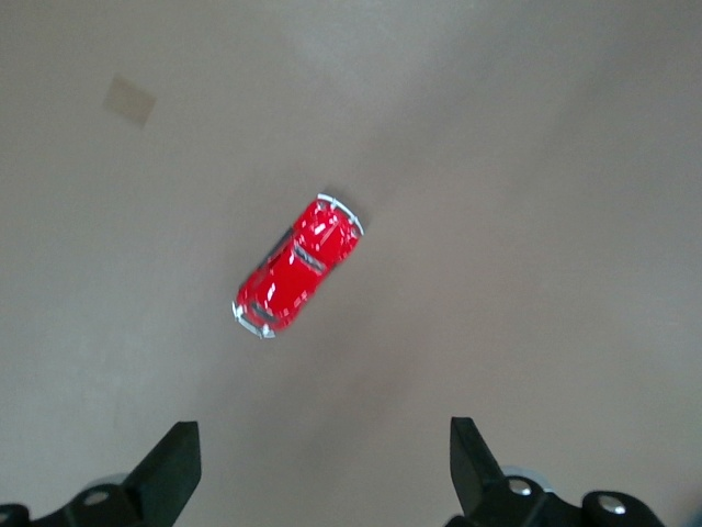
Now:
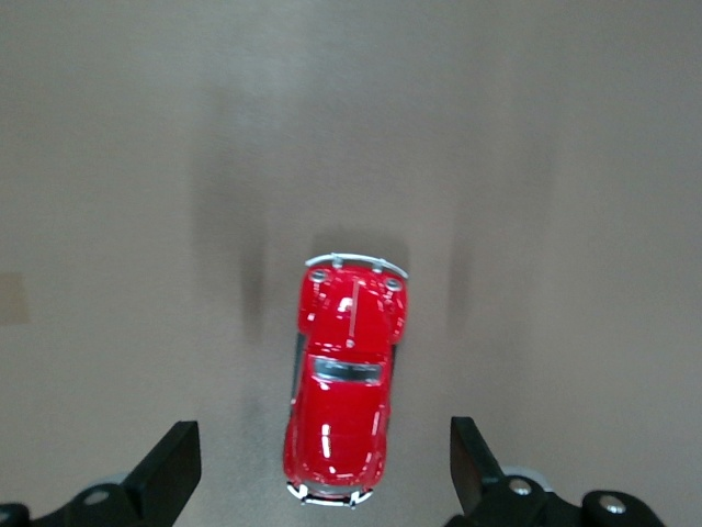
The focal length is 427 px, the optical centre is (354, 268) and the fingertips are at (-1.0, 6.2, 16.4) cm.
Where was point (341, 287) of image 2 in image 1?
[328, 218]
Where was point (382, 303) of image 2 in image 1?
[343, 240]
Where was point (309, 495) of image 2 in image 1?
[243, 314]
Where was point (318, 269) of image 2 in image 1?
[322, 202]
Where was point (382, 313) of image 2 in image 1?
[340, 245]
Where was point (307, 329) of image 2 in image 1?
[298, 228]
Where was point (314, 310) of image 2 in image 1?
[307, 220]
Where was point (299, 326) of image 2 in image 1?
[294, 225]
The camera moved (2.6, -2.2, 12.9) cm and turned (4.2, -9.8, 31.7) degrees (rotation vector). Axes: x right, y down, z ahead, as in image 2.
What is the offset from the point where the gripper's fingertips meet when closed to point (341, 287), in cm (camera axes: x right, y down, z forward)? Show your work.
In image 1: (328, 218)
Lens distortion: small
Corrected for the turn = (328, 218) rotated by (-4.2, 9.8, -31.7) degrees = (384, 249)
Parallax in x = 384 - 341 = 43 px
Pixels from centre = 384 - 354 = 30 px
Depth = (focal length * move right - pixels from centre * move ahead) / parallax = (427 * 2.6 - 30 * 12.9) / 43 = (1110.2 - 387) / 43 = 723.2 / 43 = 16.8 cm
Right of the camera = (x - centre x) * depth / focal length = (341 - 354) * 16.8 / 427 = -0.5 cm
Down from the camera = (y - centre y) * depth / focal length = (287 - 268) * 16.8 / 427 = 0.7 cm
From the fingertips = (right, down, depth) - fingertips = (-0.5, 0.7, 16.8) - (-1.0, 6.2, 16.4) = (0.5, -5.5, 0.4) cm
Would the fingertips close on that exact spot? no
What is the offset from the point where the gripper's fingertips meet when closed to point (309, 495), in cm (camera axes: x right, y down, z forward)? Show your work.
In image 1: (243, 314)
Lens distortion: small
Corrected for the turn = (243, 314) rotated by (-4.2, 9.8, -31.7) degrees = (362, 375)
Parallax in y = 375 - 495 = -120 px
Pixels from centre = 375 - 268 = 107 px
Depth = (focal length * move down - pixels from centre * move ahead) / parallax = (427 * (-2.2) - 107 * 12.9) / (-120) = (-939.4 - 1380.3) / (-120) = -2319.7 / (-120) = 19.3 cm
Right of the camera = (x - centre x) * depth / focal length = (309 - 354) * 19.3 / 427 = -2.0 cm
Down from the camera = (y - centre y) * depth / focal length = (495 - 268) * 19.3 / 427 = 10.3 cm
From the fingertips = (right, down, depth) - fingertips = (-2.0, 10.3, 19.3) - (-1.0, 6.2, 16.4) = (-1.0, 4.1, 2.9) cm
Would the fingertips close on that exact spot? no
